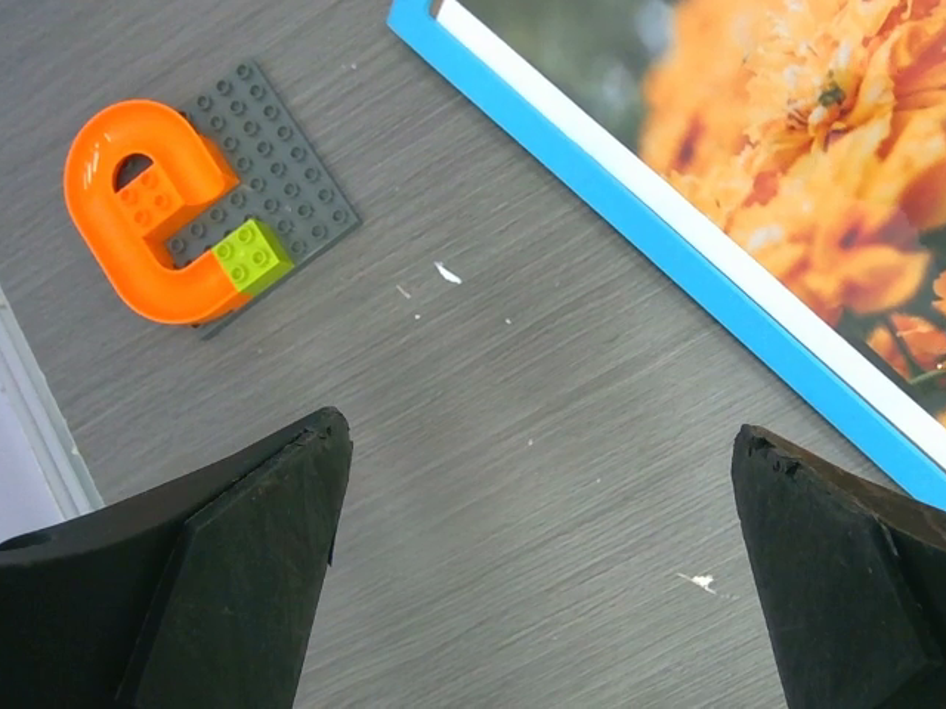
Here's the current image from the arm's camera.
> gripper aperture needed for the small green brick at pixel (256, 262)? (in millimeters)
34 millimeters.
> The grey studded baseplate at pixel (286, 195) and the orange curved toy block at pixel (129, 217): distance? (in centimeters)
9.3 centimeters.
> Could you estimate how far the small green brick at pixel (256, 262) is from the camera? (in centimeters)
37.0 centimeters.
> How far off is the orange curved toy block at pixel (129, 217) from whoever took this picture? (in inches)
15.0 inches.
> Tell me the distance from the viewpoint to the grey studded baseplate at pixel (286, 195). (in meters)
0.388 meters.
